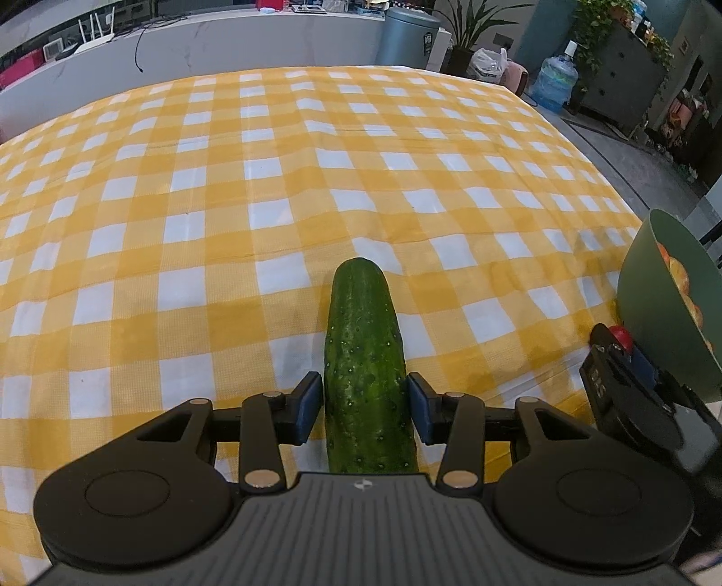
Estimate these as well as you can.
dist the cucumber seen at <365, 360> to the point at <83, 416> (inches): 6.3
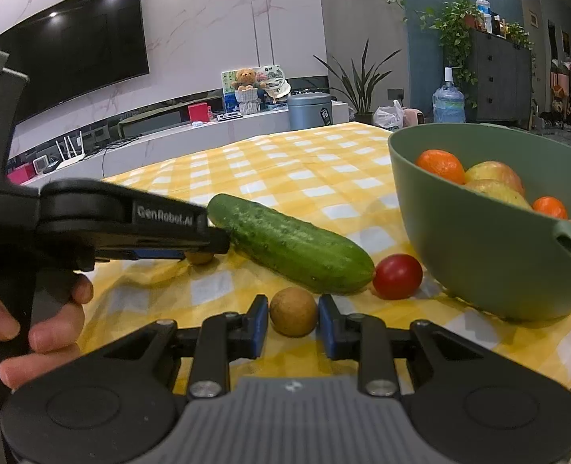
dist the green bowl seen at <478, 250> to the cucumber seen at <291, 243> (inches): 4.1
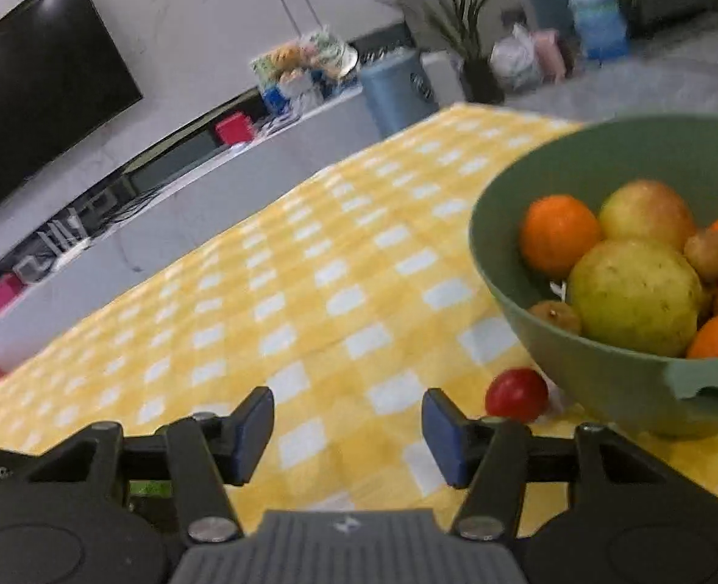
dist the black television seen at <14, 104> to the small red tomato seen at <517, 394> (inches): 80.4
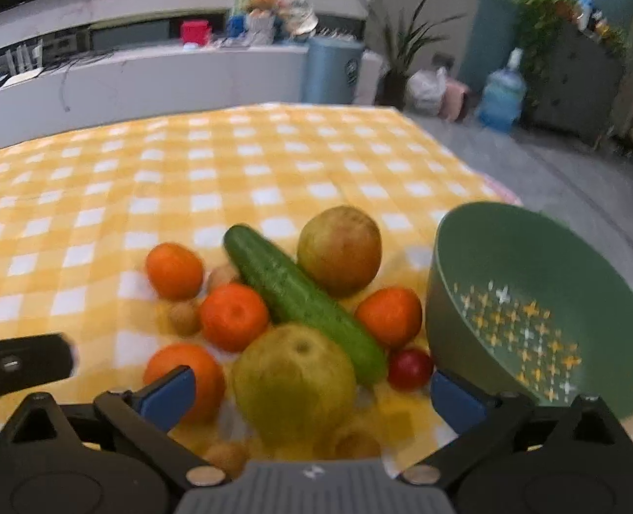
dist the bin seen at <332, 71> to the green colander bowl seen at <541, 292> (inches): 55.8
